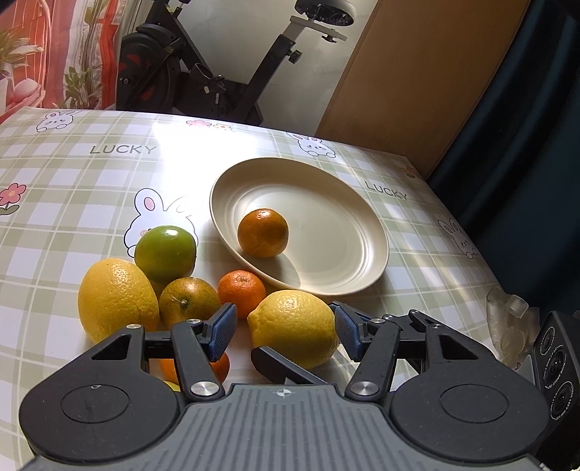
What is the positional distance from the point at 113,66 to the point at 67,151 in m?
0.858

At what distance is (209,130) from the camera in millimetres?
378

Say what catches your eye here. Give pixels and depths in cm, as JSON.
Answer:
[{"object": "cream plate", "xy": [361, 224], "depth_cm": 31.7}, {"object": "orange", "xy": [262, 232], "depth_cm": 21.8}, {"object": "tablecloth", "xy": [71, 203], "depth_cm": 21.1}]

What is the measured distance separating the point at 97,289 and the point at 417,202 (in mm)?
481

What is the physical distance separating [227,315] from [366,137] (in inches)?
23.98

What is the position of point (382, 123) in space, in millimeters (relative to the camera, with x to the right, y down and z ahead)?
(234, -288, 568)

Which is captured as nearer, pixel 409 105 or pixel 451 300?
pixel 451 300

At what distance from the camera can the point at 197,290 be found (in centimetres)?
16.2

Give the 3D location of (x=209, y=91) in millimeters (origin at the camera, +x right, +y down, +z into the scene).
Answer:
(-238, -486, 742)

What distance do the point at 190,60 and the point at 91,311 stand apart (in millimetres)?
1059

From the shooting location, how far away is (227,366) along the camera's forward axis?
0.153 metres

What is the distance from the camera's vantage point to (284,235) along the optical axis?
8.92 inches

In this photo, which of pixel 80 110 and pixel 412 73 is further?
pixel 412 73

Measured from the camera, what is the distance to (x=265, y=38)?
97.2 cm

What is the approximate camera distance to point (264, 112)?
4.211ft

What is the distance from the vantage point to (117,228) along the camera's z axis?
0.215 meters

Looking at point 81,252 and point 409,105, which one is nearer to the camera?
point 81,252

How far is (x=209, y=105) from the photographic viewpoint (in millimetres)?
917
